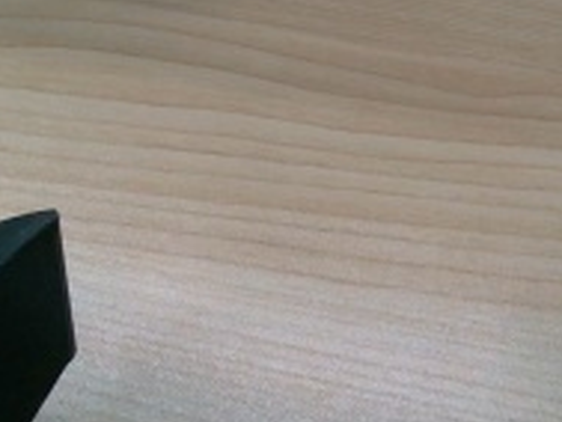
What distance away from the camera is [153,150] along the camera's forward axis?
18.2cm

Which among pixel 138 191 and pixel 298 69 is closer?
pixel 138 191

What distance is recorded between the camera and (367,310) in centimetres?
14.9

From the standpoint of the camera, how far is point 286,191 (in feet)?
0.571

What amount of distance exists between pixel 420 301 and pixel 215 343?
0.048m

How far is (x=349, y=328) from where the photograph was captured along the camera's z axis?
0.145m

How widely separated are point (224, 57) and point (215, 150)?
44 mm

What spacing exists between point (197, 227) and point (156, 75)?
0.209ft

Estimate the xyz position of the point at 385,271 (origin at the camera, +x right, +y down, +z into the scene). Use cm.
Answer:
(2.5, 1.5, 15.7)

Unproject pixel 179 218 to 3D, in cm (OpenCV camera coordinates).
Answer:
(-2.5, 0.2, 16.7)

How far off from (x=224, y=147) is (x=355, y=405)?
84 millimetres

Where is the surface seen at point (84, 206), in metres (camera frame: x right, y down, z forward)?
(-0.050, -0.001, 0.167)

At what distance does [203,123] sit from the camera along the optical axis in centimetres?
19.1

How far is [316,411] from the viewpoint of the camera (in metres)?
0.132

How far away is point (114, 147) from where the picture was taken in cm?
18.2

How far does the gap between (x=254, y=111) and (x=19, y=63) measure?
0.248 ft

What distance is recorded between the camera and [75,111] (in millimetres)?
191

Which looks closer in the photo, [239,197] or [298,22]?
[239,197]

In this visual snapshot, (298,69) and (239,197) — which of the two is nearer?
(239,197)

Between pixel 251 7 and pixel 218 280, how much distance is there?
0.120 metres

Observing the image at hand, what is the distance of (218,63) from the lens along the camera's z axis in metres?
0.210
